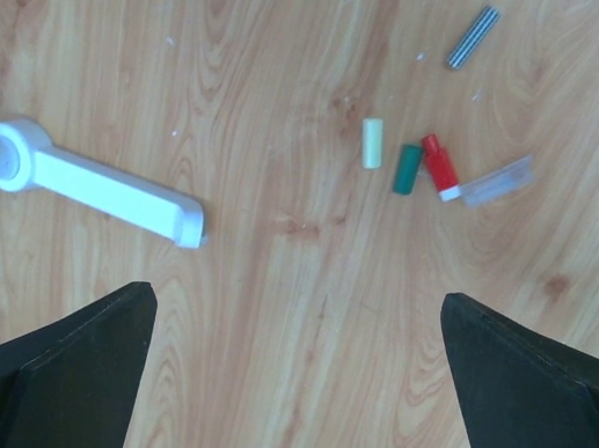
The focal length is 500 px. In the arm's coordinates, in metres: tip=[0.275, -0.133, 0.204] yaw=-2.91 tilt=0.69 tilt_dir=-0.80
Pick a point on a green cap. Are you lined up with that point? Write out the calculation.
Green cap: at (409, 160)
Going straight down, the gripper lands at: (416, 183)
Offset right in the picture ≈ -0.004 m
Offset up in the picture ≈ 0.014 m
Picture right, in the arm's axes = (cos(yaw), sin(yaw)) = (cos(-2.91), sin(-2.91)) = (-0.973, -0.230)
Picture up, in the arm's axes = (-sin(yaw), cos(yaw)) = (0.230, -0.973)
Move = offset right * picture right + offset up * picture up = -0.004 * (-0.973, -0.230) + 0.014 * (0.230, -0.973) = (0.007, -0.013) m
New position = tip + move = (0.275, -0.133) + (0.007, -0.013) = (0.282, -0.146) m
Length of the move = sqrt(0.007^2 + (-0.013)^2) = 0.015 m
Lined up (within 0.02 m)? 0.015 < 0.02, so yes
